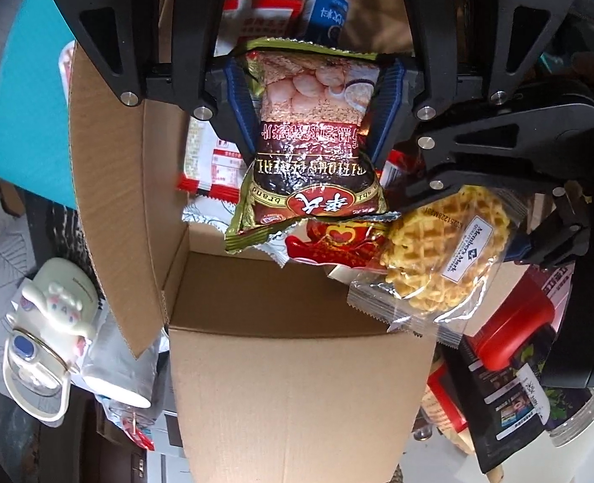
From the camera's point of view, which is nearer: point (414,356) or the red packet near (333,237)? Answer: red packet near (333,237)
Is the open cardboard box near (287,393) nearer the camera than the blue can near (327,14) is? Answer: nope
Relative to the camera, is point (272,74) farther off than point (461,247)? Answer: nope
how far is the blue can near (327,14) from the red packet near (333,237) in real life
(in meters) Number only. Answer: 0.135
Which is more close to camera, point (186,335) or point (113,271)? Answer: point (113,271)
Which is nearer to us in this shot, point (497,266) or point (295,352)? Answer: point (497,266)
